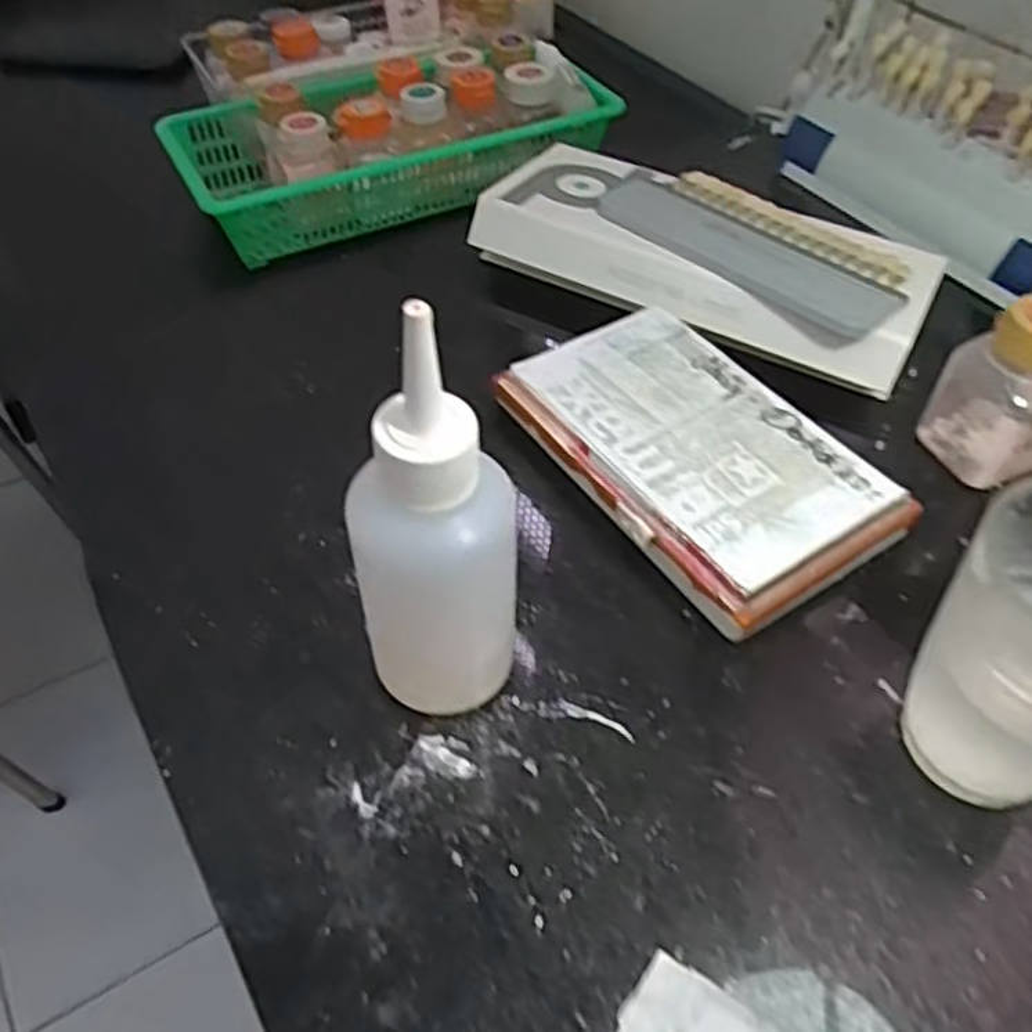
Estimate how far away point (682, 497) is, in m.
0.34
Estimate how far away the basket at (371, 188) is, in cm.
61.1
